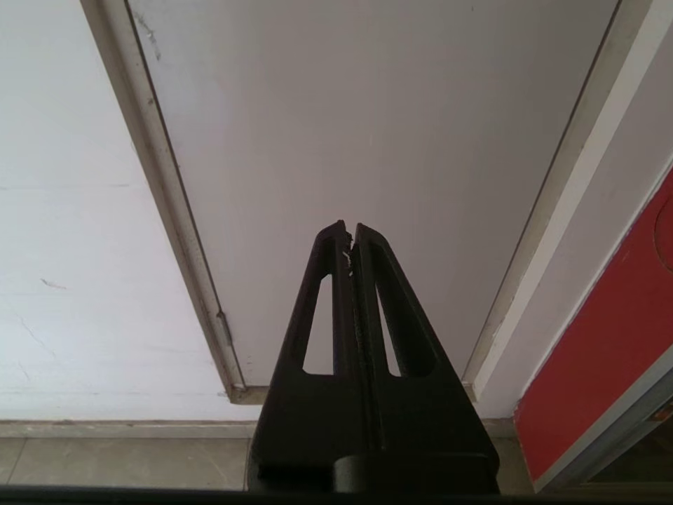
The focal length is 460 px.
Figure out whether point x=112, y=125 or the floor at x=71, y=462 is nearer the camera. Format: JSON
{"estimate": "point x=112, y=125"}

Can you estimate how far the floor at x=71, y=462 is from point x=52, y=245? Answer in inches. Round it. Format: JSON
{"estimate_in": 30}

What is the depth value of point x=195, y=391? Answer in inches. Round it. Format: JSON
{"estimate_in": 39}

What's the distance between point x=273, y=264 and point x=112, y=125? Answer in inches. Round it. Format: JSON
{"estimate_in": 13}

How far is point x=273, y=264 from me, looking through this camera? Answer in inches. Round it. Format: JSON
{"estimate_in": 29}

